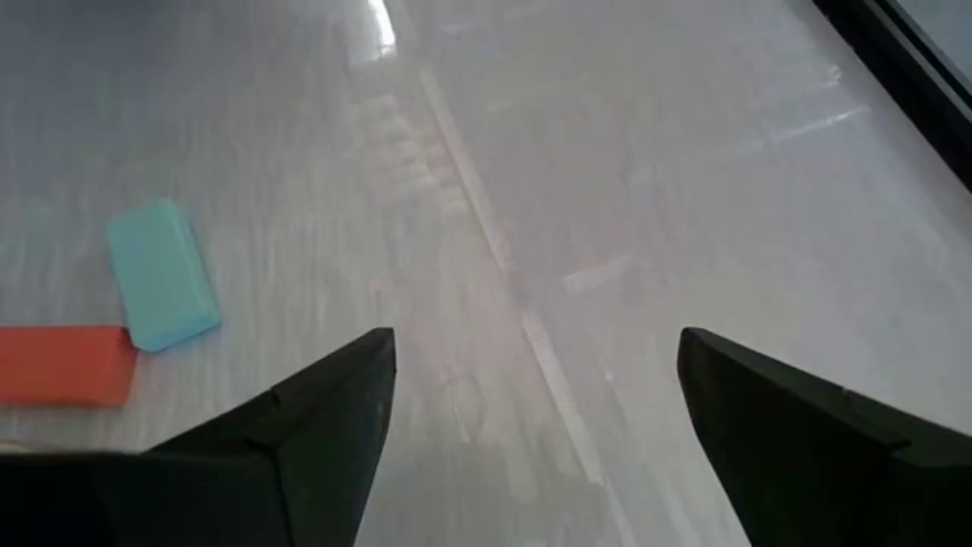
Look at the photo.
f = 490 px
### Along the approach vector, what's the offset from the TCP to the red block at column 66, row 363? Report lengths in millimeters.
70 millimeters

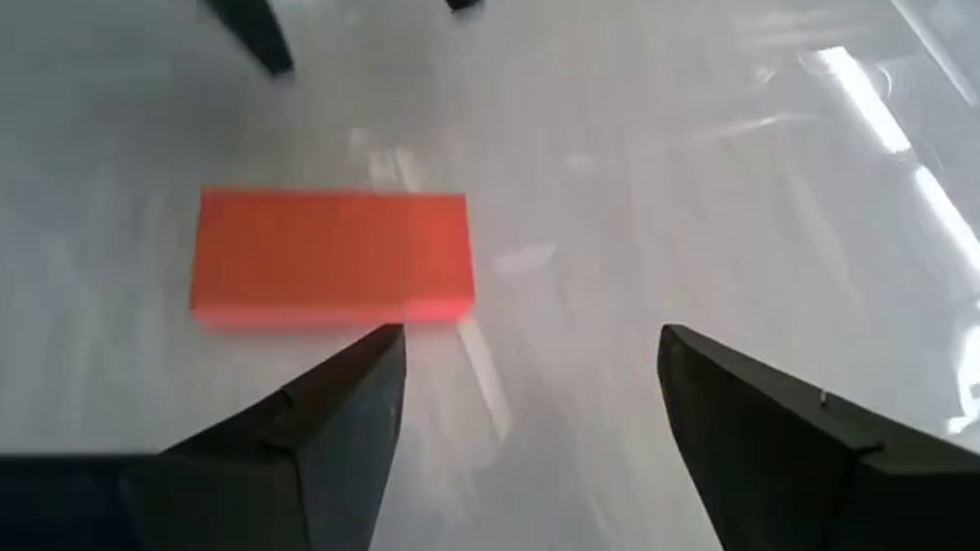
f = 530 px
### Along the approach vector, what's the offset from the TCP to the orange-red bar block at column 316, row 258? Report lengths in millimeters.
22 millimeters

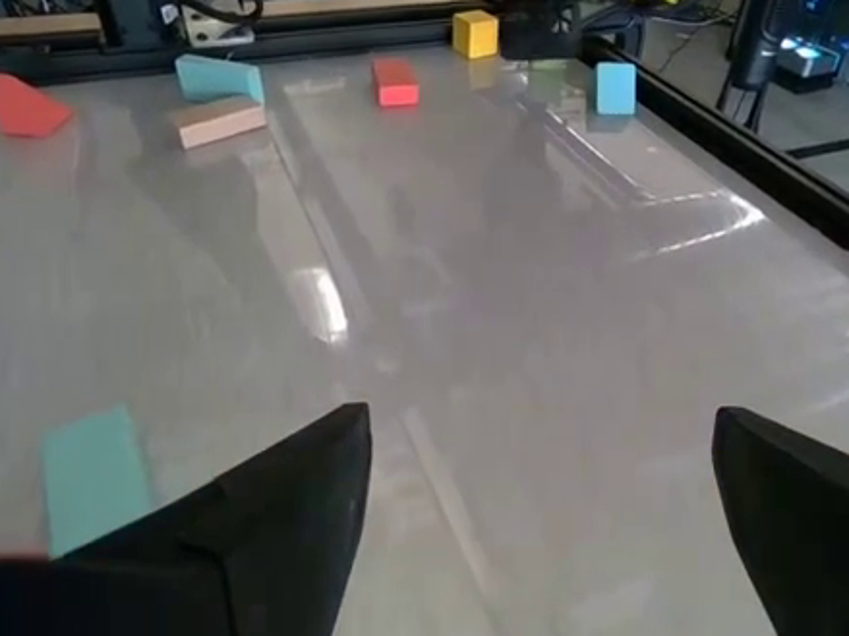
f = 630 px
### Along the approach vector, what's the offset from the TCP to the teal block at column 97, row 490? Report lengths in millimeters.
85 millimeters

